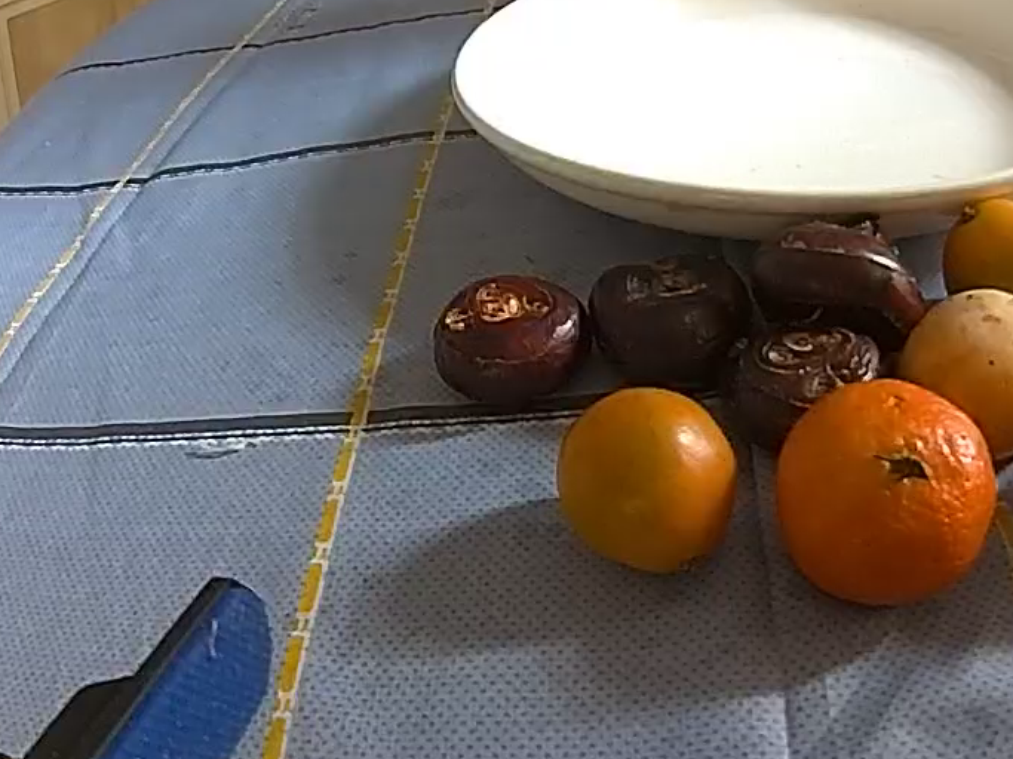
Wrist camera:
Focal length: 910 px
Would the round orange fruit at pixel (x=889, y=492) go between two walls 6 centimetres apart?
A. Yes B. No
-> A
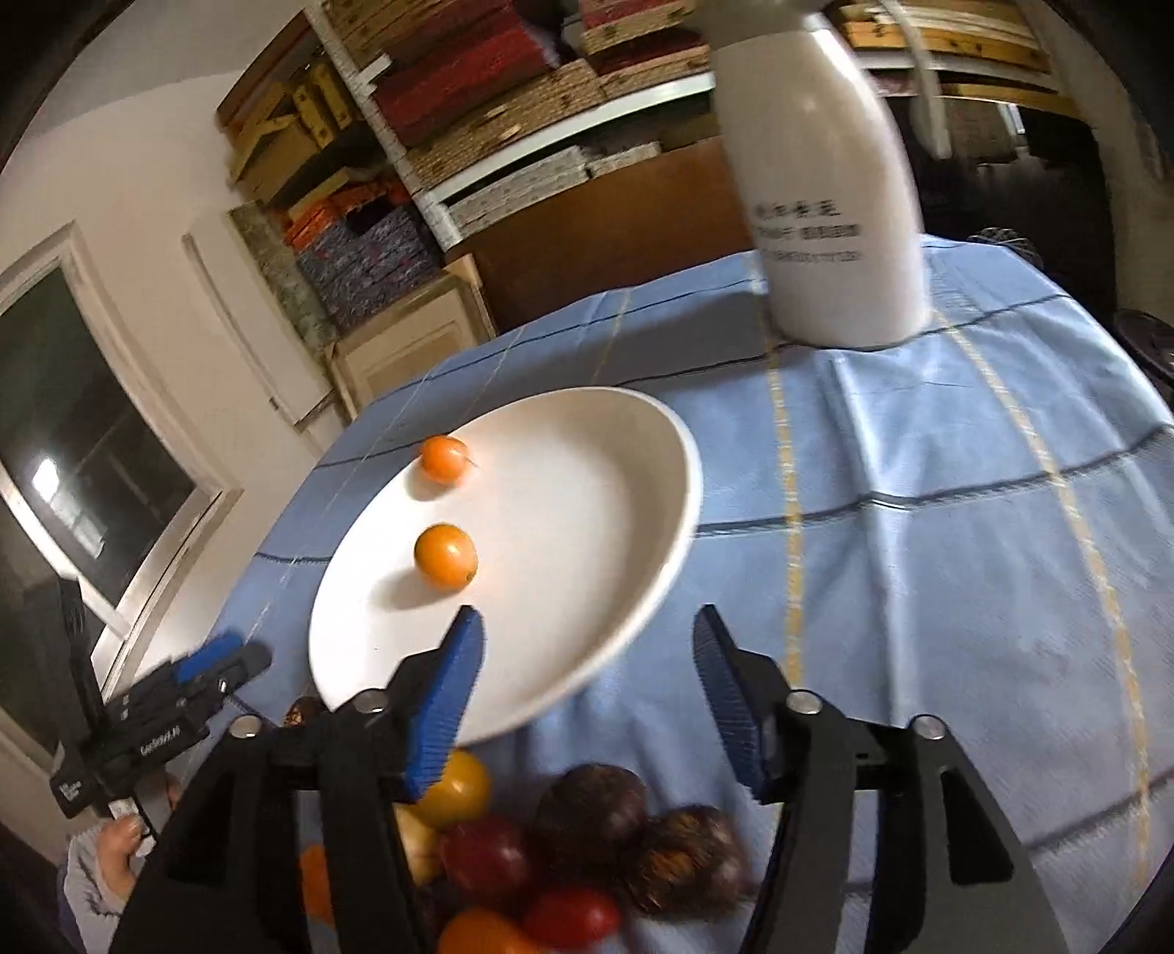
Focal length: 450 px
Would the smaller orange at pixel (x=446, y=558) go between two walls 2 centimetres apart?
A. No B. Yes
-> A
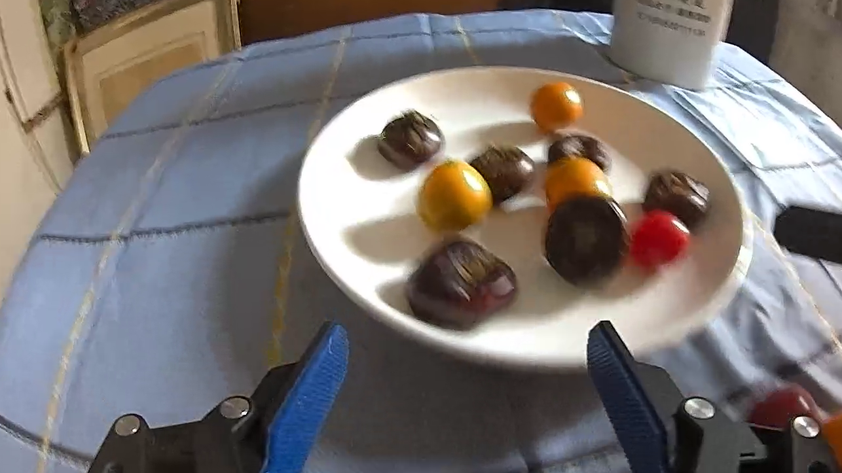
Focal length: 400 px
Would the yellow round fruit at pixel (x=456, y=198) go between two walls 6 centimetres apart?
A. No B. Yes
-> B
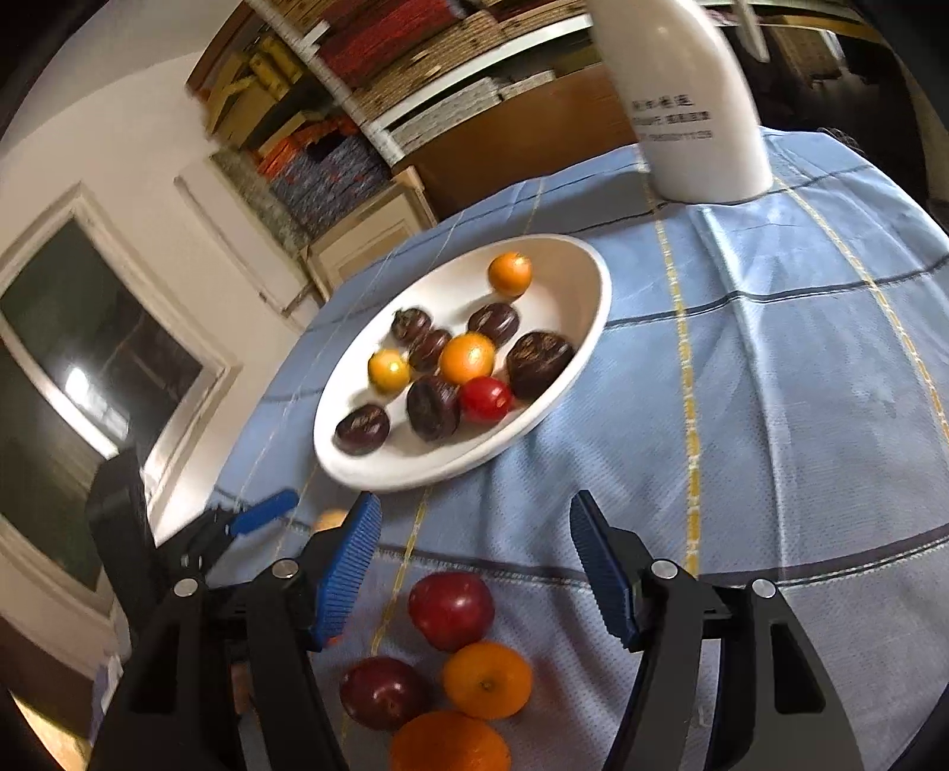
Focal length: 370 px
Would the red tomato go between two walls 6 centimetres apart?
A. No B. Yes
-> B
